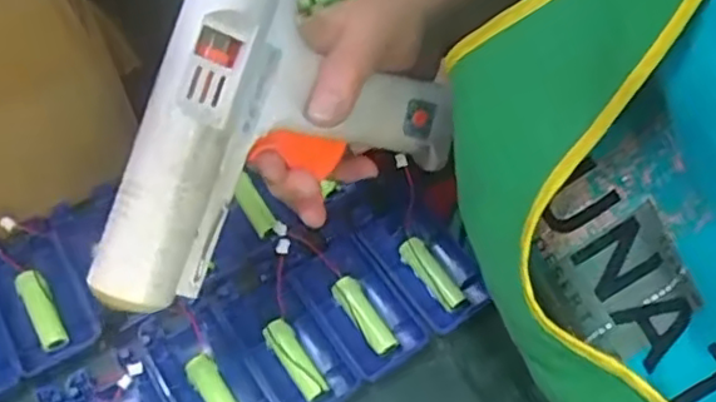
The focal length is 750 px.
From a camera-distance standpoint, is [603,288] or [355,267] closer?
[603,288]

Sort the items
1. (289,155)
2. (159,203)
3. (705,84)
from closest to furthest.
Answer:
(705,84), (159,203), (289,155)

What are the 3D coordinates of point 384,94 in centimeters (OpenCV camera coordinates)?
(1.4, -5.6, 39.2)

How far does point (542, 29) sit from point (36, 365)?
0.326 meters

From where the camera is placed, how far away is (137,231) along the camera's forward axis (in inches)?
13.35

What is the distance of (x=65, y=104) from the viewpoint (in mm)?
401

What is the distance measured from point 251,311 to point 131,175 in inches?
4.99

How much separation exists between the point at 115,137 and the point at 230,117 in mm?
127

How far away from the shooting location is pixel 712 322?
10.52 inches

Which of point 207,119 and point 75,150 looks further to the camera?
point 75,150

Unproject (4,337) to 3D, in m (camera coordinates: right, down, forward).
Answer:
(-0.200, 0.077, 0.432)

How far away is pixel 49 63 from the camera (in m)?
0.372

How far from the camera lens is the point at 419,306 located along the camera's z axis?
435 millimetres

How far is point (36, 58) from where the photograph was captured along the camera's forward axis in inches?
14.38

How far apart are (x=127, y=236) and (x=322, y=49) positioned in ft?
0.428

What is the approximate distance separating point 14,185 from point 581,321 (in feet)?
1.042

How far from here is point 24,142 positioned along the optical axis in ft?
1.333

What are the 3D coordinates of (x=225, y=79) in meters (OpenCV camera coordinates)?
(-0.060, -0.055, 0.342)

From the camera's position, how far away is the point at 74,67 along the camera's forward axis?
385mm

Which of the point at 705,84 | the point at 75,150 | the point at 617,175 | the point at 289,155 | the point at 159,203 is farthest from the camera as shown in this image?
the point at 75,150

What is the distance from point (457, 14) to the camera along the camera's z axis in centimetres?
40.7

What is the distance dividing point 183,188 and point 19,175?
143 mm
